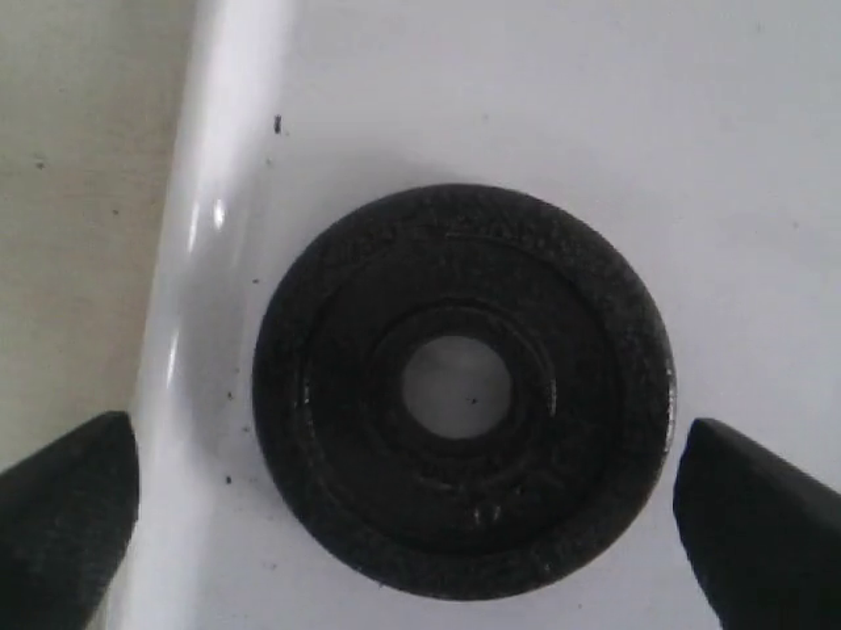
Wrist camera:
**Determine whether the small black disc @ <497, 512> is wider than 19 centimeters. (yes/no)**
No.

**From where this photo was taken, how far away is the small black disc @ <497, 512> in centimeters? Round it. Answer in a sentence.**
The camera sees the small black disc @ <497, 512> at a depth of 14 centimeters.

